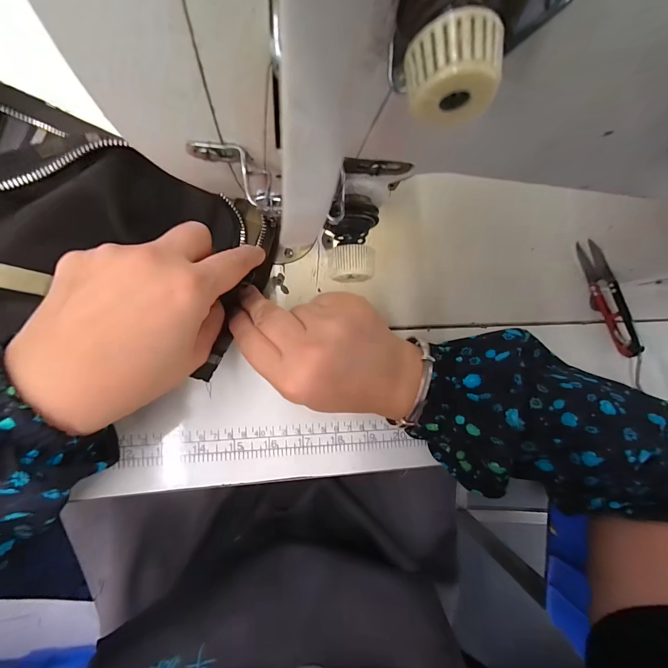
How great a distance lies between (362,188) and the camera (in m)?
0.130

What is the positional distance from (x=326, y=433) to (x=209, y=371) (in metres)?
0.101

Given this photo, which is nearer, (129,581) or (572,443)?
(572,443)

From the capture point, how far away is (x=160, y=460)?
0.242m

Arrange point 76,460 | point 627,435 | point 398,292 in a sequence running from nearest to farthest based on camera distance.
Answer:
point 76,460
point 627,435
point 398,292

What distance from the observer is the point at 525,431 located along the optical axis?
219 millimetres

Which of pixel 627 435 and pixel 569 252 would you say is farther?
pixel 569 252

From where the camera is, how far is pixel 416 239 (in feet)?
0.921

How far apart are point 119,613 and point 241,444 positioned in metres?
0.284

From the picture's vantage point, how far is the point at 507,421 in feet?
0.654

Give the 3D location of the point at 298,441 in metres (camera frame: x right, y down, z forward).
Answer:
(-0.028, 0.083, 0.256)

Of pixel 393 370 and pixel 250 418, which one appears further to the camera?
pixel 250 418

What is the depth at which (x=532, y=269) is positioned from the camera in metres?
0.295

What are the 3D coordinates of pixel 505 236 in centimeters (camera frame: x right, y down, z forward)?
(15.1, -8.5, 29.1)

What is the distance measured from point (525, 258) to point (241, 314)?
0.248m

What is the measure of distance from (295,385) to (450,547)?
40.4 cm

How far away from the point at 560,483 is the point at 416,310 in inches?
6.18

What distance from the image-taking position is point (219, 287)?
0.193 metres

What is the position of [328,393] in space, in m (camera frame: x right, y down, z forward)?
(-0.003, 0.035, 0.196)

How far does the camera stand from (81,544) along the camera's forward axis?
0.355 metres

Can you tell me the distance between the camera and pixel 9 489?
0.447 feet

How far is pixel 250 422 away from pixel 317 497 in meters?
0.222

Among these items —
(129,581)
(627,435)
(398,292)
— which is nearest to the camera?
(627,435)
